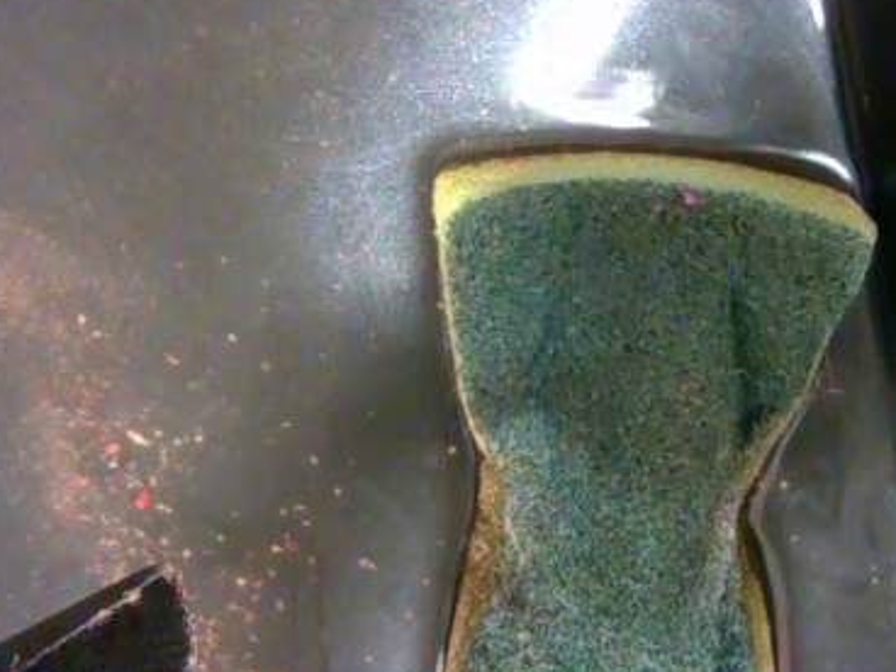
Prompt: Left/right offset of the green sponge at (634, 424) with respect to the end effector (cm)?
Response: 0.9 cm right, approximately.

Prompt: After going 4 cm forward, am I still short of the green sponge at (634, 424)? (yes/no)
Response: No.

